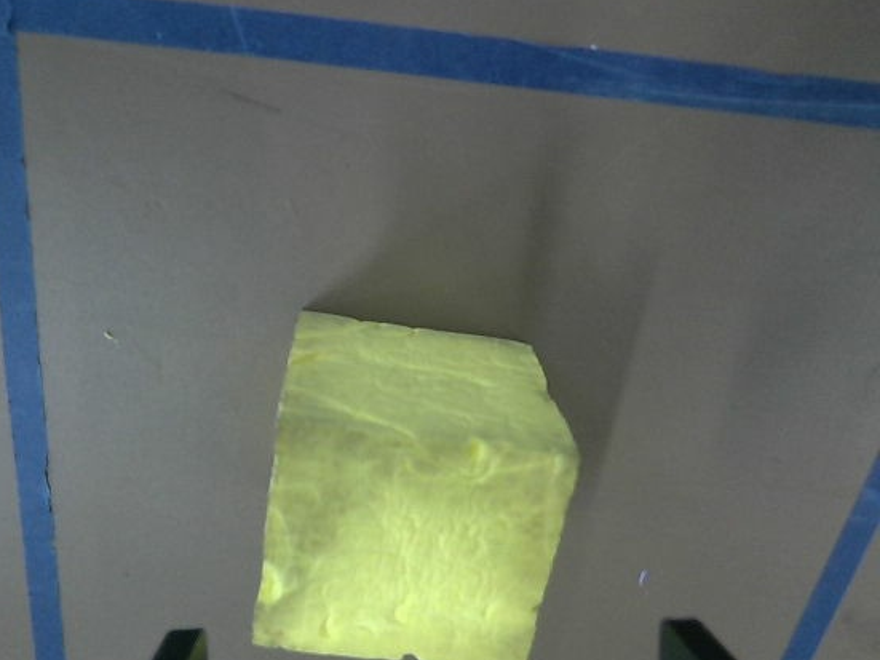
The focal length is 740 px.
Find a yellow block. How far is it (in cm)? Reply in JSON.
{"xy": [412, 520], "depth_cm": 15.0}
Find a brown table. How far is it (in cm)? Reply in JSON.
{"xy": [178, 299], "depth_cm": 19.3}
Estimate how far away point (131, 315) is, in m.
0.195
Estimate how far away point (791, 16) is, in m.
0.162
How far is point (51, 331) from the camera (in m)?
0.197
